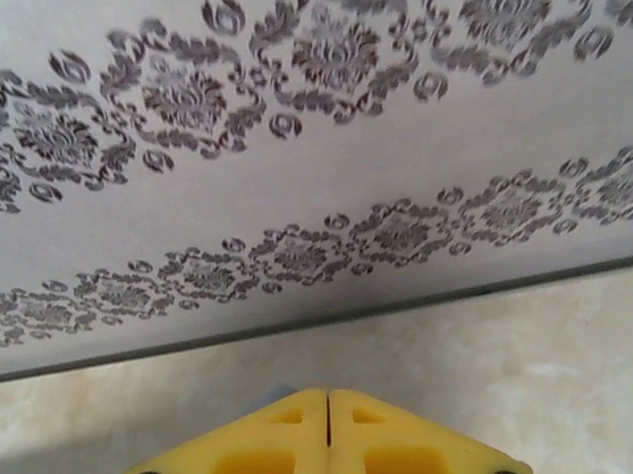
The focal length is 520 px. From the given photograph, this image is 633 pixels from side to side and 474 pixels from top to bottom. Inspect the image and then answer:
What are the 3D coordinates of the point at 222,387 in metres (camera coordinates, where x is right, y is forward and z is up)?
(-0.064, 0.357, -0.102)

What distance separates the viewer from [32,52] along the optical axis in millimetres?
173

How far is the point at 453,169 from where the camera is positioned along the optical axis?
0.243 meters

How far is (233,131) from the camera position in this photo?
21.2cm

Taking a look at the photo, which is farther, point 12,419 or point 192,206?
point 12,419

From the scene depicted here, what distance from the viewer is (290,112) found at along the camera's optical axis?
0.674 feet

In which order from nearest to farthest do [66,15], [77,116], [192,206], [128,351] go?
1. [66,15]
2. [77,116]
3. [192,206]
4. [128,351]

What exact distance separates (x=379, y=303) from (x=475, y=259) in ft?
0.240

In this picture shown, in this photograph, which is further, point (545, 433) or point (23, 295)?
point (23, 295)

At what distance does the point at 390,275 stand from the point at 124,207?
0.163 metres

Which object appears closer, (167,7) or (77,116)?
(167,7)

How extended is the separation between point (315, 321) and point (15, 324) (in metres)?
0.205

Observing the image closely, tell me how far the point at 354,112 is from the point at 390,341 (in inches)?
6.95

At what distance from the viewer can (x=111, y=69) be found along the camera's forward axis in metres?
0.182

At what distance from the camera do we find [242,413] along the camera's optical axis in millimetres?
344

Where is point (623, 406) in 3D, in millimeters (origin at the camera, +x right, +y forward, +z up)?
(166, 279, -91)

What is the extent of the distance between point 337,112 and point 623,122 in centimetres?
12.6

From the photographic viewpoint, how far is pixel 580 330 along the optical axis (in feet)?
0.994

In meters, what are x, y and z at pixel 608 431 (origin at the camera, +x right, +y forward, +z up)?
(0.155, 0.275, -0.103)

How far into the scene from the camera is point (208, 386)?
361 millimetres

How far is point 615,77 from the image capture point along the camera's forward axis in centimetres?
19.8

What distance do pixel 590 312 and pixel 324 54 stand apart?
230mm

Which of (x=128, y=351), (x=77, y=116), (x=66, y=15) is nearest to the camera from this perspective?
(x=66, y=15)
